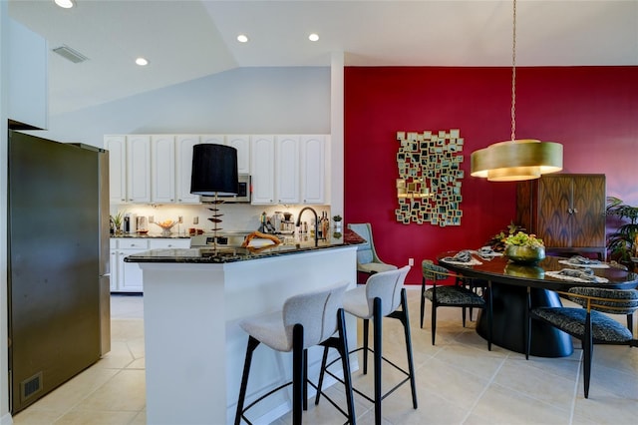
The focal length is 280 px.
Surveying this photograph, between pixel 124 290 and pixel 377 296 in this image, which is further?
pixel 124 290

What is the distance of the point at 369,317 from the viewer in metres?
1.63

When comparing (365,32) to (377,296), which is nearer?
(377,296)

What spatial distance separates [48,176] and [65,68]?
2.83 m

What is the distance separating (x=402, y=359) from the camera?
2.44m

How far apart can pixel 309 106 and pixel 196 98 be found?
190 cm

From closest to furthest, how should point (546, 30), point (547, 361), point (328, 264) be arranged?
point (328, 264)
point (547, 361)
point (546, 30)

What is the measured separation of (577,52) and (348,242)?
15.7 feet

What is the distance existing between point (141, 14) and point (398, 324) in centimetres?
457

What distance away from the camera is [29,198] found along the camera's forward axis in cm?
186

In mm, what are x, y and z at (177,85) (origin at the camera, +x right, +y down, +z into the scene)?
(-2355, -2122, 4707)

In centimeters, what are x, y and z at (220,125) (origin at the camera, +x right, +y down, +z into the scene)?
(-165, -147, 475)

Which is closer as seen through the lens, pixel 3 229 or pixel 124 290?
pixel 3 229

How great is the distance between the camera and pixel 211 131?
4.74m

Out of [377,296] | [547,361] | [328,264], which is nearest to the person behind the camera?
[377,296]

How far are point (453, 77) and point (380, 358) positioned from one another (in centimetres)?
451

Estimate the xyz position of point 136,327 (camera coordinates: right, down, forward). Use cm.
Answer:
(-199, 125, 306)

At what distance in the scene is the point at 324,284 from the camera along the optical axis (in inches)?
79.5

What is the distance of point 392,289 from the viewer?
5.50 ft

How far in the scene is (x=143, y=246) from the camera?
4105 millimetres

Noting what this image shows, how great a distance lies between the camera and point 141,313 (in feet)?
11.4

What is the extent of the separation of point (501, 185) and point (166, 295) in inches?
189

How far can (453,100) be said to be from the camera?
4488 mm
